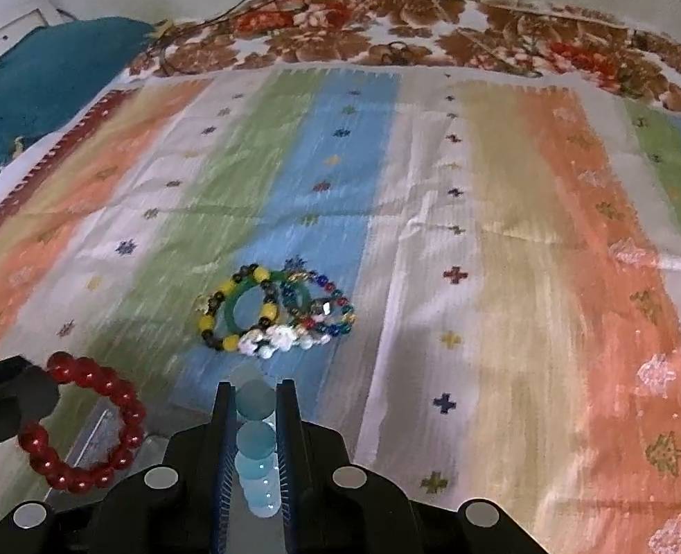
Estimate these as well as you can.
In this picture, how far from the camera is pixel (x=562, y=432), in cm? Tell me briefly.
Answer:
I'd estimate 25.4 centimeters.
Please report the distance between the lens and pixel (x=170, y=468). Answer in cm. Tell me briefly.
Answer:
Roughly 7.3 centimeters from the viewpoint.
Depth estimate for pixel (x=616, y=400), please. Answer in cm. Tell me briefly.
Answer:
Estimated at 26.5 centimeters.
